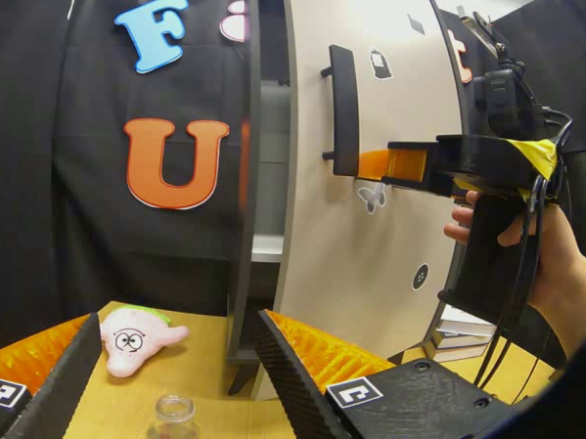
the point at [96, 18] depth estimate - 69 cm
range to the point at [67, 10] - 59 cm
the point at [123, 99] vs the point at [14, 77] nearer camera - The point at [14, 77]
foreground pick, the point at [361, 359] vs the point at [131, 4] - The point at [361, 359]
